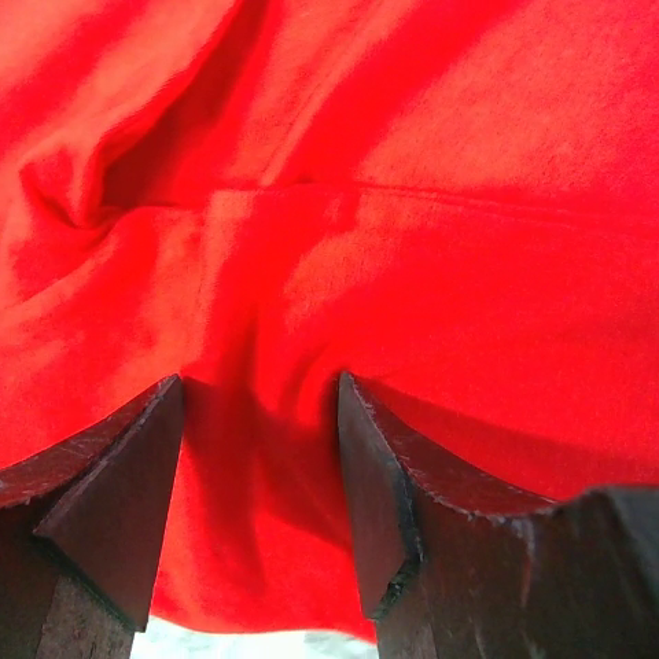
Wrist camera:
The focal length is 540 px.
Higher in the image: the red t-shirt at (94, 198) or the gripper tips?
the red t-shirt at (94, 198)

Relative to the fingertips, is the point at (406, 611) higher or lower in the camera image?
lower

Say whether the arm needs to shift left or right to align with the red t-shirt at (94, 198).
left

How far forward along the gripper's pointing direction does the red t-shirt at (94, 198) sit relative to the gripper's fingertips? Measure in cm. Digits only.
4.6

